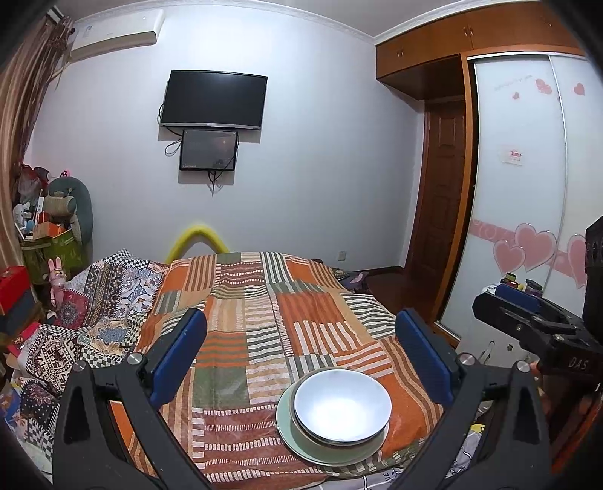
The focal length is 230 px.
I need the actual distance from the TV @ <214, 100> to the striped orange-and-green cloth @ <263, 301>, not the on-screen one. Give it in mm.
1417 mm

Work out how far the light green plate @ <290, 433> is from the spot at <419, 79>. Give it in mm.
2437 mm

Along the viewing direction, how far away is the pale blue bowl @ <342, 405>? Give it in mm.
298 mm

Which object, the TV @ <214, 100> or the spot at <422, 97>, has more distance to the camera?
the spot at <422, 97>

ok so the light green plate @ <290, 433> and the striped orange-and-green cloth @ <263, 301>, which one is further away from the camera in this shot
the striped orange-and-green cloth

